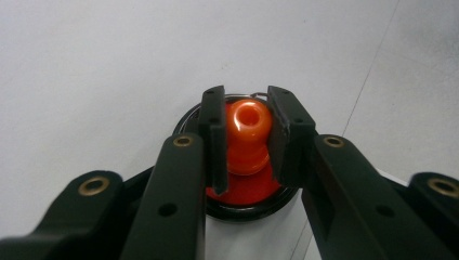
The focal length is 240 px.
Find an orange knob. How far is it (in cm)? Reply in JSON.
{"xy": [249, 121], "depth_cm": 10.2}
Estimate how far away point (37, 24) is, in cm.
17.2
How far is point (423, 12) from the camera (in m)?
0.20
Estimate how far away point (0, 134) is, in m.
0.13
